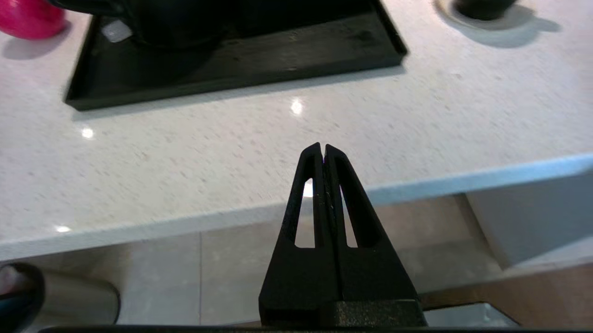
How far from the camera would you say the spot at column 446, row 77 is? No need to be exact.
Estimated at 12 in.
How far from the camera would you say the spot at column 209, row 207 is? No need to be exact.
Estimated at 10 in.
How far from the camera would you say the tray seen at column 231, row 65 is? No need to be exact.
Estimated at 13 in.
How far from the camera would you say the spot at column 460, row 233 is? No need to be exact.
Estimated at 40 in.
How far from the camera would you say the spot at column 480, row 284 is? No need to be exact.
Estimated at 37 in.
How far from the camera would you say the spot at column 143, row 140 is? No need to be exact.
Estimated at 12 in.
